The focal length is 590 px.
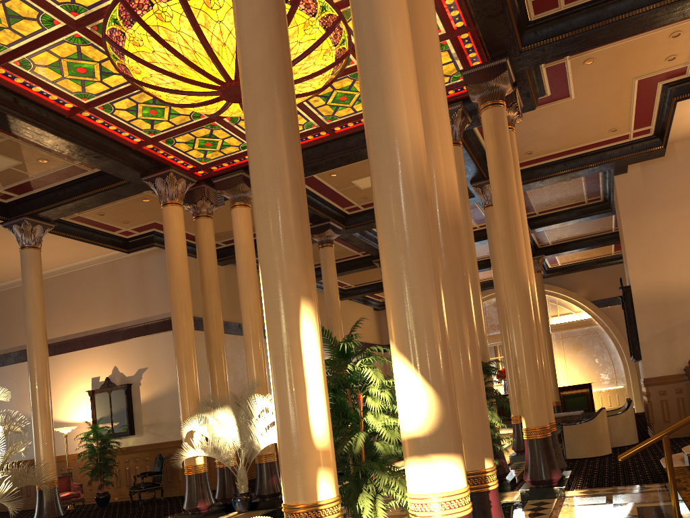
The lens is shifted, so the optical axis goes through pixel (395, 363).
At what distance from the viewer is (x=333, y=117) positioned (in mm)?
9453

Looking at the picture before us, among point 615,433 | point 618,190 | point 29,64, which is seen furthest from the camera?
point 618,190

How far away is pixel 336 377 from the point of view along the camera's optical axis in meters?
4.03

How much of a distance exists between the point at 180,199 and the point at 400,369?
822 cm

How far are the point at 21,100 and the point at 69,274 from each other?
8.65 metres

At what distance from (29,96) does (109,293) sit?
311 inches

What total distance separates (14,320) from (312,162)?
1101cm

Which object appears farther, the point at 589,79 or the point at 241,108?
the point at 589,79

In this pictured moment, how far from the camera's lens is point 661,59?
905cm

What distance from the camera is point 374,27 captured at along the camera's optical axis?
3431mm

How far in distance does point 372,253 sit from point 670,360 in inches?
332

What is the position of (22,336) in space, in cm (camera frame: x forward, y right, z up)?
(1613, -1016, 75)

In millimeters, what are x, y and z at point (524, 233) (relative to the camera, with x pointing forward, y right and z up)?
(8702, 1955, 1926)

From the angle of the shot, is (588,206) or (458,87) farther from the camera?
(588,206)

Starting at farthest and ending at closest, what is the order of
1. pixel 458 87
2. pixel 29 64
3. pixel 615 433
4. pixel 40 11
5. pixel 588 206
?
pixel 588 206 > pixel 615 433 > pixel 458 87 > pixel 29 64 > pixel 40 11

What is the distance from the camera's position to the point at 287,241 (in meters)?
3.63

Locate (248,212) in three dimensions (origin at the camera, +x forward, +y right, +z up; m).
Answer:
(10.53, -2.61, 2.71)

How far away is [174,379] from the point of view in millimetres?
14276

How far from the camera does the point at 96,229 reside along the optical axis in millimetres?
12958

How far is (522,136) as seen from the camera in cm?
1114

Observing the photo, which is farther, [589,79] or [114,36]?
[589,79]

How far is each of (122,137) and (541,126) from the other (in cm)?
721

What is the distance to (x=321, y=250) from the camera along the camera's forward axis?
1369cm
